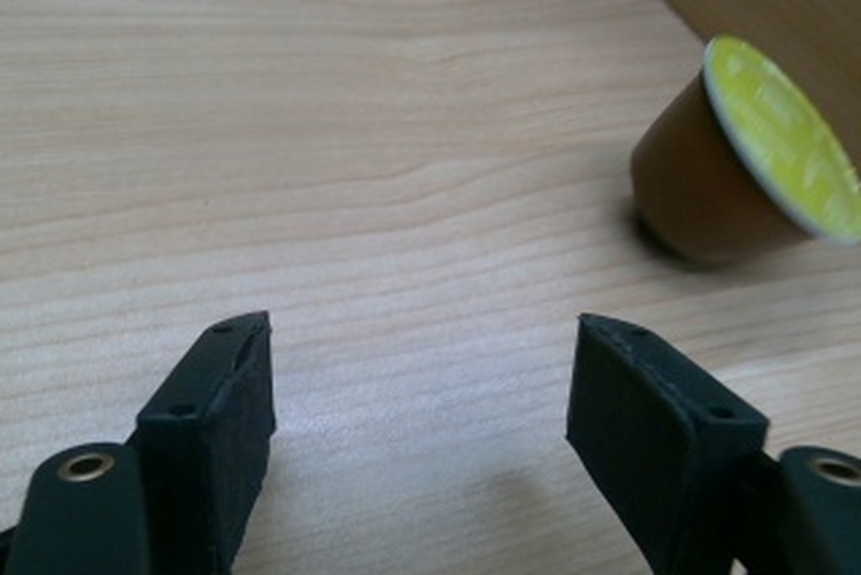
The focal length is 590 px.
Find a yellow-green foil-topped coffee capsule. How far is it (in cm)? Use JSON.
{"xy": [786, 144], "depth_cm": 12.8}
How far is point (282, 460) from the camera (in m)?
0.117
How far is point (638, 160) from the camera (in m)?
0.151
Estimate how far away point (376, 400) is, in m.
0.126
